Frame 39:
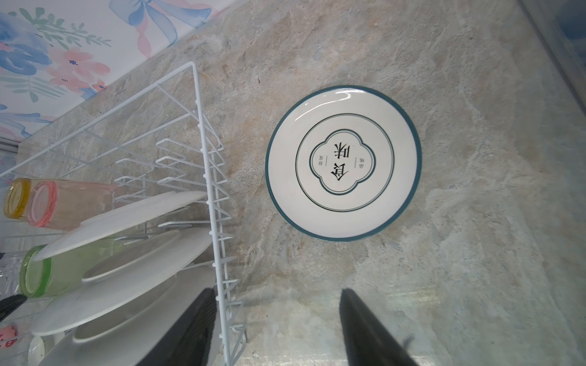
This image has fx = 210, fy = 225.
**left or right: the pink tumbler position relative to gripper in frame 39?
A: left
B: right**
A: left

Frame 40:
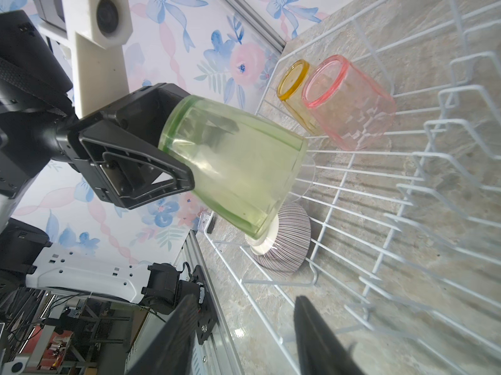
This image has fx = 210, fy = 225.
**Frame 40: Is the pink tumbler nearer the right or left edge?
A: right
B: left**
A: right

